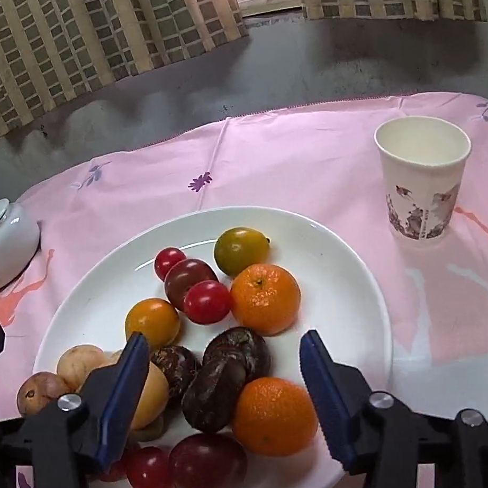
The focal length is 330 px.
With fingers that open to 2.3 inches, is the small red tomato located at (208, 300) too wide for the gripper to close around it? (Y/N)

N.

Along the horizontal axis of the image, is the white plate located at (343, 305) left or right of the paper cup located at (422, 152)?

left

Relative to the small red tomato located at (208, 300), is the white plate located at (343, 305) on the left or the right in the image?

right

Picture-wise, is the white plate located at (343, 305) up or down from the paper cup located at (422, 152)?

down

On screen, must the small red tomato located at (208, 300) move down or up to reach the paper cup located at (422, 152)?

up

